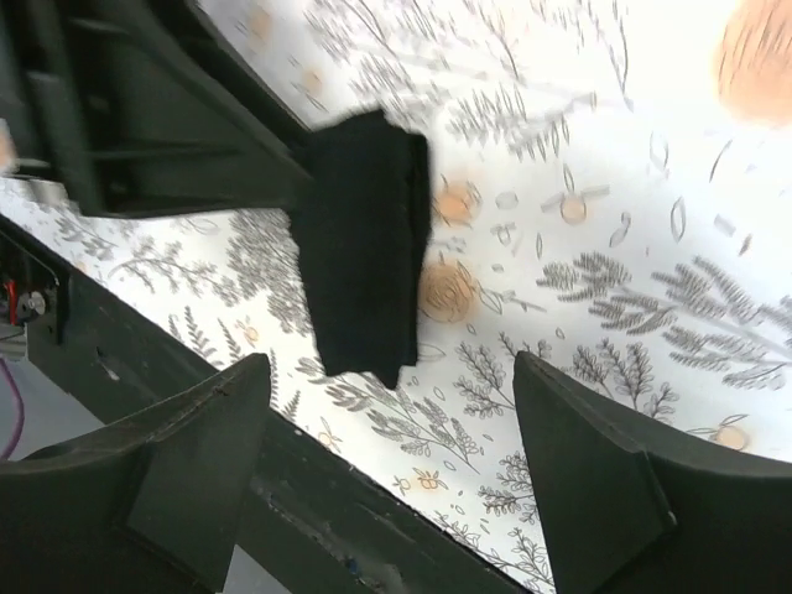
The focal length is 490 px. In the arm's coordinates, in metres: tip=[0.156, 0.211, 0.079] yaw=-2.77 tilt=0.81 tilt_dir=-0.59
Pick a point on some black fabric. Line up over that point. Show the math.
Black fabric: at (361, 223)
Where the gripper would land: (478, 313)
Error right in the image ≈ -0.042 m
Error up in the image ≈ 0.038 m
Image right, in the arm's axes = (cos(yaw), sin(yaw)) = (cos(-2.77), sin(-2.77)) = (-0.932, -0.363)
Image up, in the arm's axes = (-sin(yaw), cos(yaw)) = (0.363, -0.932)
Move = error right × image right + error up × image up = -0.042 × (-0.932, -0.363) + 0.038 × (0.363, -0.932) = (0.053, -0.020) m
Goal = tip + move = (0.156, 0.211) + (0.053, -0.020) = (0.209, 0.191) m
Distance to move = √(0.053² + (-0.020)²) = 0.057 m
Already lined up (within 0.02 m)? 0.057 ≥ 0.02, so no
